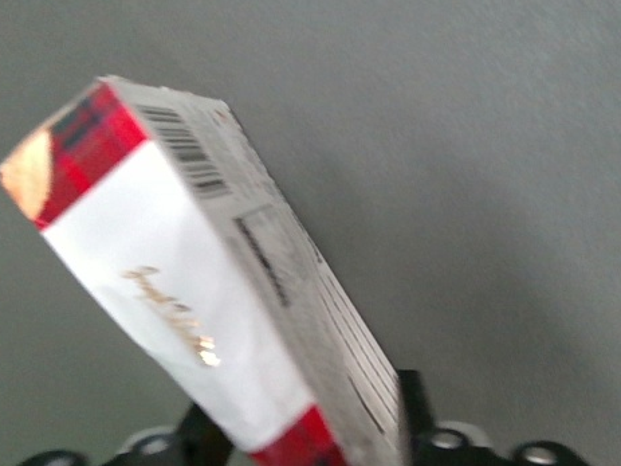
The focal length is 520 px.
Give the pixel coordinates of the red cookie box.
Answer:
[205, 294]

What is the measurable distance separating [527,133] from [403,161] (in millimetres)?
42

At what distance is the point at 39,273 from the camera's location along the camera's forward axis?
0.801 ft

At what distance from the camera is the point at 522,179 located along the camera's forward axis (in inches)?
6.57

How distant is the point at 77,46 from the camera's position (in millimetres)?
209

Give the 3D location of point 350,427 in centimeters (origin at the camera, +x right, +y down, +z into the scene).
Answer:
(1.0, 5.0, 13.4)

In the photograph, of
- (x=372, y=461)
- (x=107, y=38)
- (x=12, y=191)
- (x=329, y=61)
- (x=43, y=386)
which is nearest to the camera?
(x=12, y=191)

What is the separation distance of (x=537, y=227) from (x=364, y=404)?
81 mm

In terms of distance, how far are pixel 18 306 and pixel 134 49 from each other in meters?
0.14

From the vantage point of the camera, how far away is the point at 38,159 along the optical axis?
11.1cm

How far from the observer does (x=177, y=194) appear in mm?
110

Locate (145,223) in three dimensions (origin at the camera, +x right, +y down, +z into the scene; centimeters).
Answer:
(-3.4, -0.2, 11.1)

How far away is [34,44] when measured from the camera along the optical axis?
21.5cm

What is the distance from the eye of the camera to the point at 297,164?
19.1 centimetres

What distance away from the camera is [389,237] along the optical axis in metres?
0.19

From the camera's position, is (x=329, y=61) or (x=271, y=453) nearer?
(x=271, y=453)

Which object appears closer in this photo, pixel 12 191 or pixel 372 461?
pixel 12 191

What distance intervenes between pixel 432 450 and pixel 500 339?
0.09 metres
